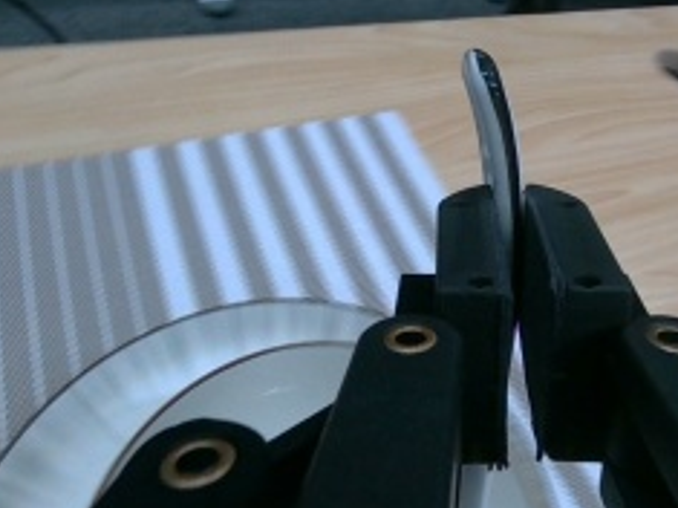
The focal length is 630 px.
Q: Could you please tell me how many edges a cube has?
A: 12 edges
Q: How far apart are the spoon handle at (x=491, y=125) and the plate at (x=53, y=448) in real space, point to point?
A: About 0.186 m apart.
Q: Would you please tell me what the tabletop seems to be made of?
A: It seems to be made of light wood or a wood-look laminate.
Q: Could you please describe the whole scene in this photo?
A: A black gripper is in the foreground, with a slender, shiny item between its jaws. Behind it, a pale round dish with thin dark rings rests on a striped grey and white placemat. The placemat lies on a light brown tabletop, with a dark floor visible beyond it.
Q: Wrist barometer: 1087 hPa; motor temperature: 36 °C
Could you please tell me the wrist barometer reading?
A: 1087 hPa
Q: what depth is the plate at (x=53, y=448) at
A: 0.224 m, roughly.
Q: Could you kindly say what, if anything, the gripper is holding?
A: It is holding a slender, shiny, slightly curved metallic item that looks like part of a utensil.
